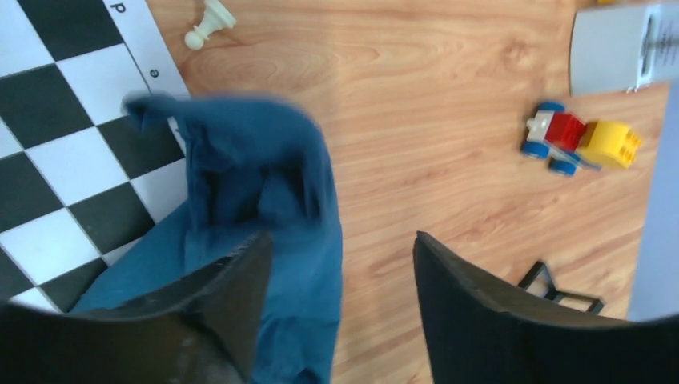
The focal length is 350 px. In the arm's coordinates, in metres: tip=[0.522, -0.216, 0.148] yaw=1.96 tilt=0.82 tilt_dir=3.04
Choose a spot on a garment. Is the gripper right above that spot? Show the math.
Garment: at (260, 180)
Spot straight below the gripper: (281, 198)
Gap right in the picture ≈ -0.010 m
Gap up in the picture ≈ 0.012 m
Picture right, in the arm's axes = (cos(yaw), sin(yaw)) = (cos(1.96), sin(1.96)) = (-0.379, 0.925)
Picture up, in the arm's axes = (-sin(yaw), cos(yaw)) = (-0.925, -0.379)
Move = gap right · picture right + gap up · picture up = -0.010 · (-0.379, 0.925) + 0.012 · (-0.925, -0.379) = (-0.007, -0.014) m
Goal = tip + move = (0.522, -0.216) + (-0.007, -0.014) = (0.515, -0.230) m
Distance to move = √((-0.007)² + (-0.014)²) = 0.016 m
Lined up (within 0.02 m)? 0.016 < 0.02, so yes
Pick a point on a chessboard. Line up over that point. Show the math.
Chessboard: at (93, 179)
Spot straight below the gripper: (281, 198)
Gap right in the picture ≈ -0.106 m
Gap up in the picture ≈ 0.013 m
Picture right, in the arm's axes = (cos(yaw), sin(yaw)) = (cos(1.96), sin(1.96)) = (-0.379, 0.925)
Picture up, in the arm's axes = (-sin(yaw), cos(yaw)) = (-0.925, -0.379)
Move = gap right · picture right + gap up · picture up = -0.106 · (-0.379, 0.925) + 0.013 · (-0.925, -0.379) = (0.028, -0.103) m
Goal = tip + move = (0.522, -0.216) + (0.028, -0.103) = (0.550, -0.319) m
Distance to move = √(0.028² + (-0.103)²) = 0.107 m
Lined up to begin with (within 0.02 m)? 0.107 ≥ 0.02, so no
